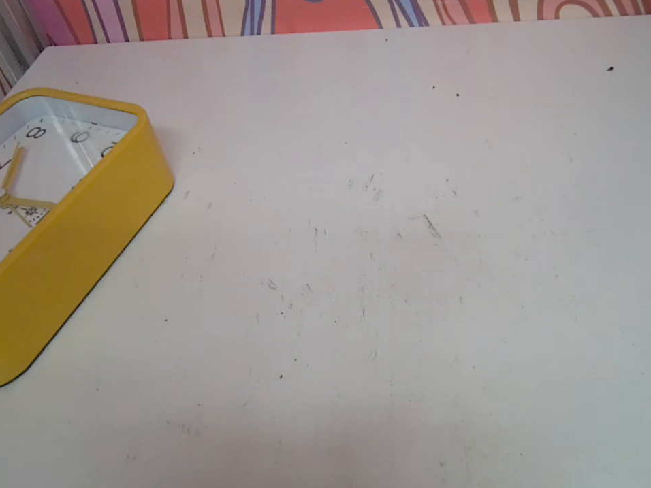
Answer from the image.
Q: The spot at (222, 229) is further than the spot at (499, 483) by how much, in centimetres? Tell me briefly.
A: Estimated 9.0 cm.
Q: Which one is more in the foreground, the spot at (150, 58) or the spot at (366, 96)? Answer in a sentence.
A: The spot at (366, 96) is closer to the camera.
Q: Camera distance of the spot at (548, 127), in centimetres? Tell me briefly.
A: 28.3 cm from the camera.
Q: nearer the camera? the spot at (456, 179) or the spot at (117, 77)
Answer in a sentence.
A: The spot at (456, 179) is closer to the camera.
